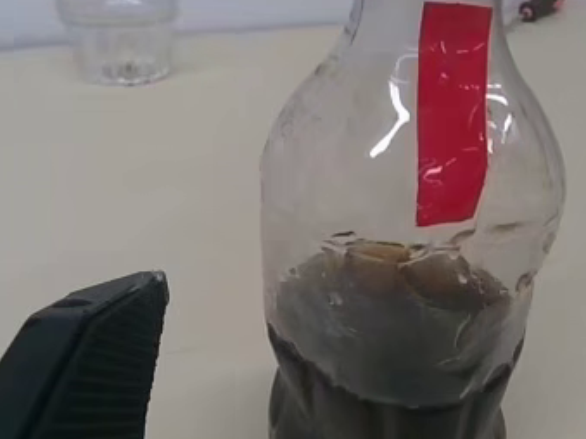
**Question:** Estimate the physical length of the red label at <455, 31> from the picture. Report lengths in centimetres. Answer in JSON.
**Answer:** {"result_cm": 3.7}

